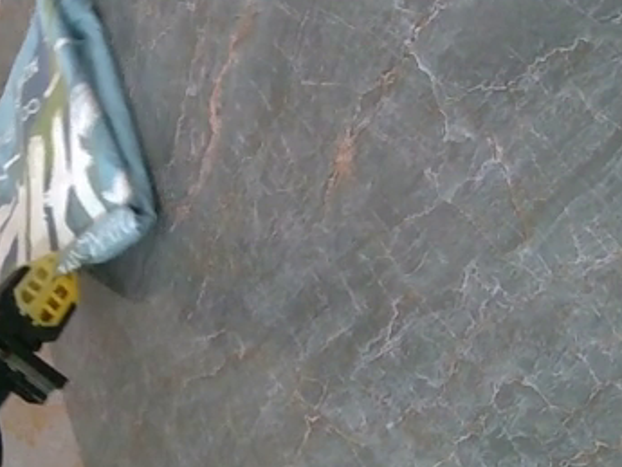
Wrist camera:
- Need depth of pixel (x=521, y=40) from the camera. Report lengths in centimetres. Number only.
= 25.4
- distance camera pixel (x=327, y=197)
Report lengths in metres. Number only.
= 0.346
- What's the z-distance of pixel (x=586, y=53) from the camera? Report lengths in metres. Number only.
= 0.237
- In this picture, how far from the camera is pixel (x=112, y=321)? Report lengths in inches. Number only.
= 23.3
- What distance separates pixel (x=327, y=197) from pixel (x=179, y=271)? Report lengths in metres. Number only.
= 0.170
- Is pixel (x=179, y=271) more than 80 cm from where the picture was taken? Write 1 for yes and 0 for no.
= 0
